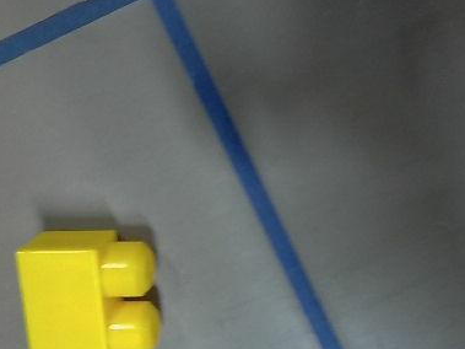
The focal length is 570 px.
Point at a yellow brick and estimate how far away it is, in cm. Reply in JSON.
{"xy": [82, 304], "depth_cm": 26.1}
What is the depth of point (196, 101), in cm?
27.3
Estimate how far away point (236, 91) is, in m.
0.272
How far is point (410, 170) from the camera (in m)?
0.279
